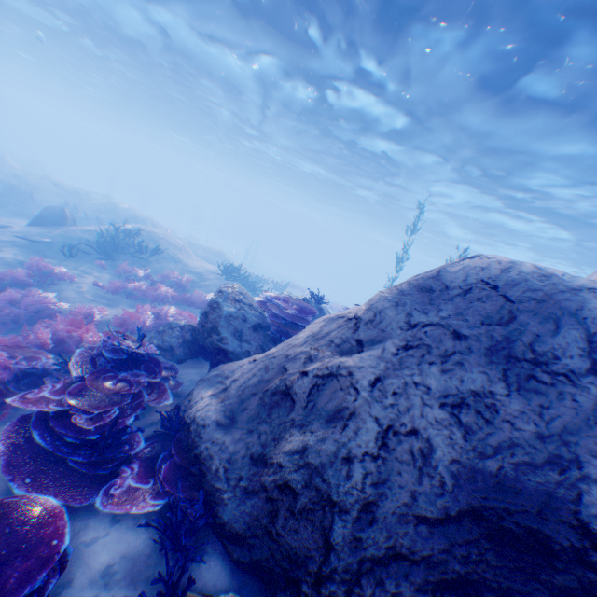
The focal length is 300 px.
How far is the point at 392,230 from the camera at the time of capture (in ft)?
146

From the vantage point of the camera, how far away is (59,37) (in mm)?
22031

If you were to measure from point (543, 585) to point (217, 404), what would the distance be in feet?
12.7

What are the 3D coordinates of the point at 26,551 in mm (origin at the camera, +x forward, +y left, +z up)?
(2453, 2235, -2081)

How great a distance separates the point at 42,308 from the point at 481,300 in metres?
10.5

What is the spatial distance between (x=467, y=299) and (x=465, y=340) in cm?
70

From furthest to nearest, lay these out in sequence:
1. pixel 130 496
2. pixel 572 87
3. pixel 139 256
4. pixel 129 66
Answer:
pixel 129 66, pixel 139 256, pixel 572 87, pixel 130 496

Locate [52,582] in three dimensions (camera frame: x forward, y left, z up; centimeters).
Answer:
(264, 218, -251)

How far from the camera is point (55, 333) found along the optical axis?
6.72 m

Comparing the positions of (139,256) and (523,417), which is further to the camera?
(139,256)

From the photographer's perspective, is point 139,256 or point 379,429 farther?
point 139,256

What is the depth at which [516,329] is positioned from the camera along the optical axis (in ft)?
11.4

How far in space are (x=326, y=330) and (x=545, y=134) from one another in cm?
1306

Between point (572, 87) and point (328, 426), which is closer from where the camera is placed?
point (328, 426)

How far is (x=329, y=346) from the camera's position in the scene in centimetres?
422

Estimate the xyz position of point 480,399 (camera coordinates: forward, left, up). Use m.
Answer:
(3.20, -1.96, -1.09)

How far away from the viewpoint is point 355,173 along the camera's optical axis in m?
25.1

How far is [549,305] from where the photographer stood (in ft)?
11.5

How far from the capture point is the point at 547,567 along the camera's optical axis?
2.62m

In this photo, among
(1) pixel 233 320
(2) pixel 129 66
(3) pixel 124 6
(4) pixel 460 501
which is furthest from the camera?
(2) pixel 129 66

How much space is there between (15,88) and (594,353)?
90871 mm

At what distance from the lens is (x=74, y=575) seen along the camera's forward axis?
2938 mm

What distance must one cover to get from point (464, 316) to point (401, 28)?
1027cm
